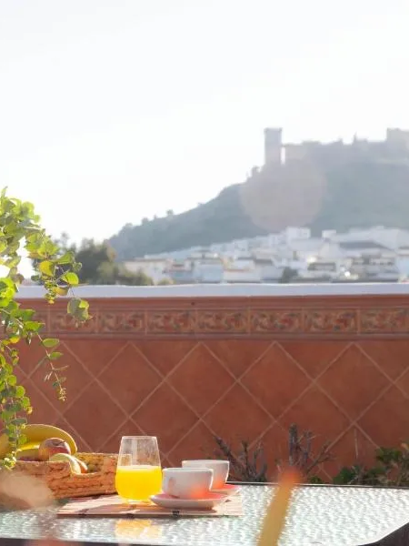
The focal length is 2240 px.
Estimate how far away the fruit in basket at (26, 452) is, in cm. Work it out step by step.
Opposite edges: (16, 452), (38, 452)
Physical size: about 4.1 cm
Apparent size = 38 - 16 = 22 px
Distance = focal length * physical size / apparent size = 2240 * 4.1 / 22 = 417.5 cm
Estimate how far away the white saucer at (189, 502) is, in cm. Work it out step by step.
Opposite edges: (150, 500), (226, 498)
Physical size: about 13.5 cm
Apparent size = sqrt((226 - 150)^2 + (500 - 498)^2) = 76 px
Distance = focal length * physical size / apparent size = 2240 * 13.5 / 76 = 397.9 cm
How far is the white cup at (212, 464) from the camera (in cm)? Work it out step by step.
Opposite edges: (181, 466), (229, 466)
Physical size: about 9.1 cm
Apparent size = 229 - 181 = 48 px
Distance = focal length * physical size / apparent size = 2240 * 9.1 / 48 = 424.7 cm
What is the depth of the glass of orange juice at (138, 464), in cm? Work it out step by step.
Opposite edges: (138, 435), (138, 501)
Physical size: about 12.1 cm
Apparent size = 501 - 435 = 66 px
Distance = focal length * physical size / apparent size = 2240 * 12.1 / 66 = 410.7 cm
